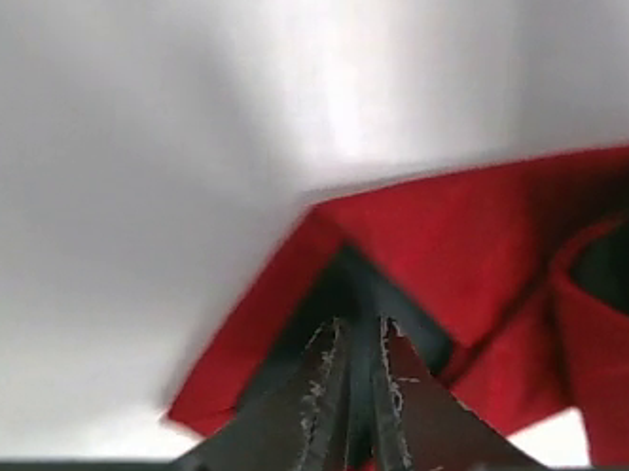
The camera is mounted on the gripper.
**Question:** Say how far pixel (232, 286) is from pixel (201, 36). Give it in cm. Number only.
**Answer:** 5

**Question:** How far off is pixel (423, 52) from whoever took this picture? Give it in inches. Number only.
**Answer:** 6

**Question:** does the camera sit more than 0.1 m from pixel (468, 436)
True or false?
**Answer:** false

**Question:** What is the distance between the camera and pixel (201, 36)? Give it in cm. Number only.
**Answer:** 13

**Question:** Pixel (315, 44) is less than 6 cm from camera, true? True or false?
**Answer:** false

